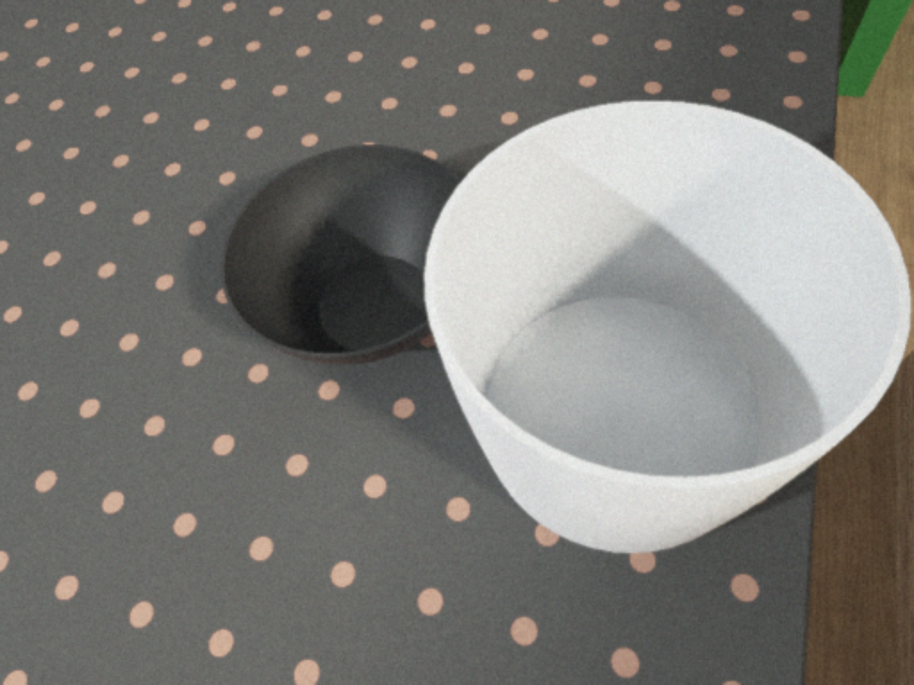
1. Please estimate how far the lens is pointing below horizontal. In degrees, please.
60 deg.
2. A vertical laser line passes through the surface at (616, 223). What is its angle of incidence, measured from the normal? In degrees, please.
86 deg.
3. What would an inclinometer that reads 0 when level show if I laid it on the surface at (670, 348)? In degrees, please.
0 deg.
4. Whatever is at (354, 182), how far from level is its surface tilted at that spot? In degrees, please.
64 deg.
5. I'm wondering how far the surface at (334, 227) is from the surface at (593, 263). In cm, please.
12.2 cm.
